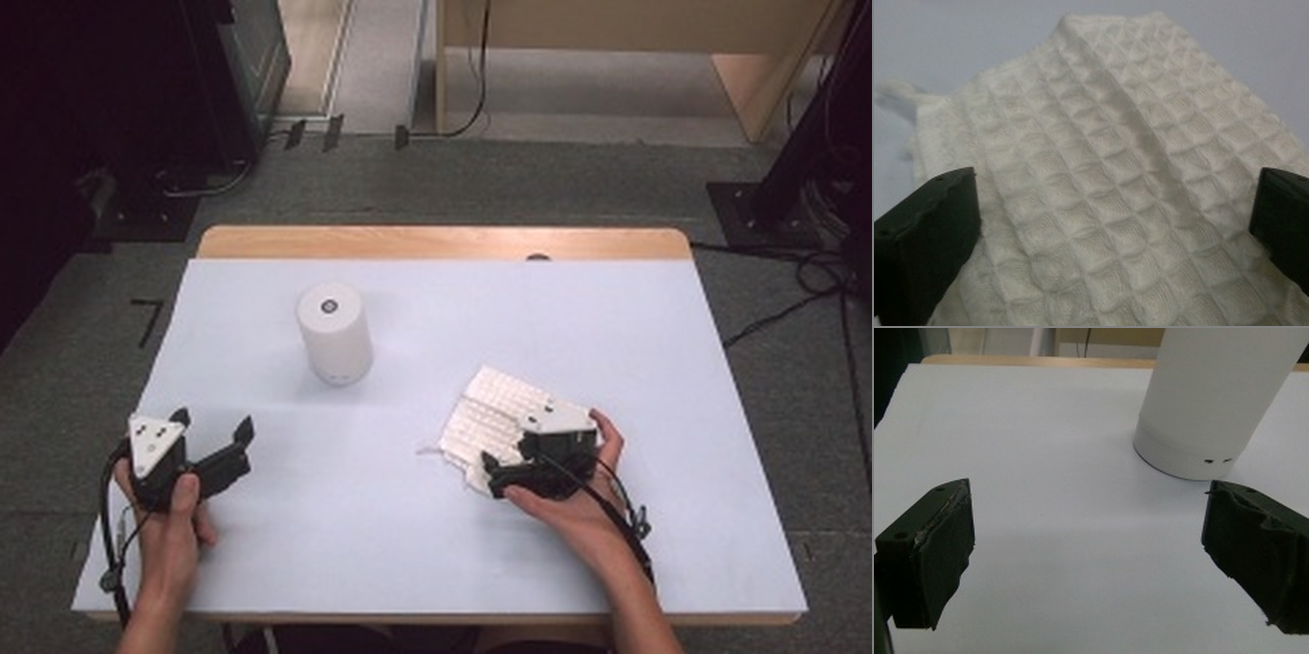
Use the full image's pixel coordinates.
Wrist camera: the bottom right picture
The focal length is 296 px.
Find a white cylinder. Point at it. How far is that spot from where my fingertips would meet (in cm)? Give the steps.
Where the fingertips would meet: pixel (1083, 511), depth ~ 11.4 cm
White cylinder: pixel (1216, 395), depth ~ 18.4 cm
Forward = object depth - fingertip depth = 18.4 - 11.4 = 7.0 cm
Right of the fingertips ~ 9.0 cm
Down from the fingertips ~ -6.8 cm
Straight-line distance = sqrt(forward**2 + right**2 + down**2) = sqrt(7.0**2 + 9.0**2 + (-6.8)**2) = 13.3 cm
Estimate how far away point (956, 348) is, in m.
2.169
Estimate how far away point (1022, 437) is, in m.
0.256
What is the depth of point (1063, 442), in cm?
25.3
